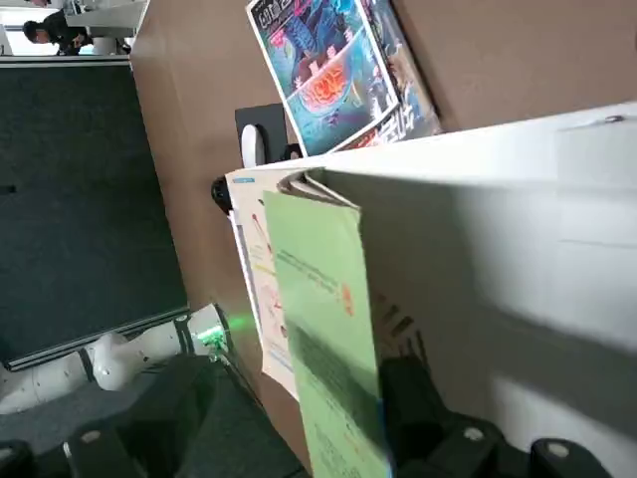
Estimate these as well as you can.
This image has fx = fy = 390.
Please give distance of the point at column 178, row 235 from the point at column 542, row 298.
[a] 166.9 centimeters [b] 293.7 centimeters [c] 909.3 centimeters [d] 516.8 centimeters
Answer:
a
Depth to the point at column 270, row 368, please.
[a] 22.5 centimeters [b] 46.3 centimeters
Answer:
b
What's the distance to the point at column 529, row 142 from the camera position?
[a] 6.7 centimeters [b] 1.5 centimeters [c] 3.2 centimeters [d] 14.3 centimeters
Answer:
d
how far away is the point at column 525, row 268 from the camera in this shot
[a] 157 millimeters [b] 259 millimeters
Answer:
a
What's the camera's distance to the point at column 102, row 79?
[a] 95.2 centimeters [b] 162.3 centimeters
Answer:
b
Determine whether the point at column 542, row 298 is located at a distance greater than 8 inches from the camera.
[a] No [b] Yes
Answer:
a
